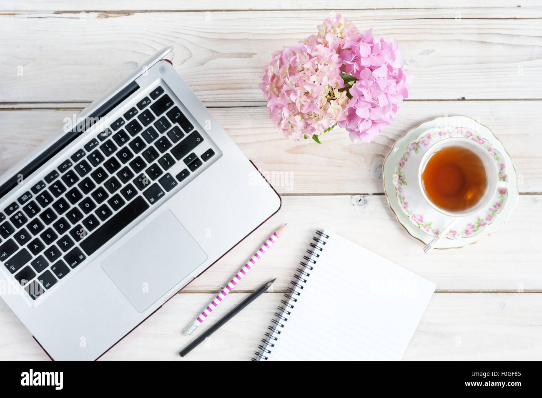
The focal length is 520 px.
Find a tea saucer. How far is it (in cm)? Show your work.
Position in the image: (414, 198)
Opposite edges: (390, 150), (505, 220)
Apparent size = sqrt((505 - 390)^2 + (220 - 150)^2) = 135 px
Real size: about 15.8 cm
Distance from the camera = focal length * real size / apparent size = 520 * 15.8 / 135 = 60.9 cm
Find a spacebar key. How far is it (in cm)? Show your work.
Position in the image: (114, 225)
Opposite edges: (83, 249), (145, 200)
Apparent size = sqrt((145 - 83)^2 + (249 - 200)^2) = 79 px
Real size: about 8.8 cm
Distance from the camera = focal length * real size / apparent size = 520 * 8.8 / 79 = 57.9 cm
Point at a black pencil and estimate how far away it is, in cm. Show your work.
Position in the image: (227, 318)
Opposite edges: (180, 354), (275, 278)
Apparent size = sqrt((275 - 180)^2 + (354 - 278)^2) = 122 px
Real size: about 14.7 cm
Distance from the camera = focal length * real size / apparent size = 520 * 14.7 / 122 = 62.7 cm
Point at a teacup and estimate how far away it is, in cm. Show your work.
Position in the image: (486, 165)
Opposite edges: (433, 144), (490, 200)
Apparent size = sqrt((490 - 433)^2 + (200 - 144)^2) = 80 px
Real size: about 9.0 cm
Distance from the camera = focal length * real size / apparent size = 520 * 9.0 / 80 = 58.5 cm
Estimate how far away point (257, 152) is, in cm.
64.3
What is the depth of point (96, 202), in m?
0.580
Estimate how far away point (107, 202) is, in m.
0.581
